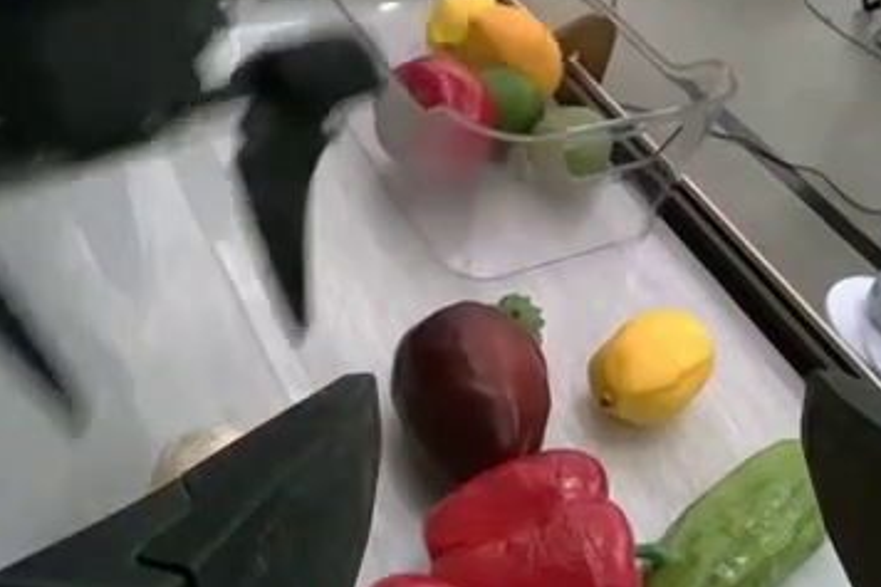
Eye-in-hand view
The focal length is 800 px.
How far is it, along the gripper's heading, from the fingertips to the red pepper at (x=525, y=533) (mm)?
143
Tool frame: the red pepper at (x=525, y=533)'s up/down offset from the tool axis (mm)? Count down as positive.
134
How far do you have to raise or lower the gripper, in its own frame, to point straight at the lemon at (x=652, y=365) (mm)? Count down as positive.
117
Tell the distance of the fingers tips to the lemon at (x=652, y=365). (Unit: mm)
276
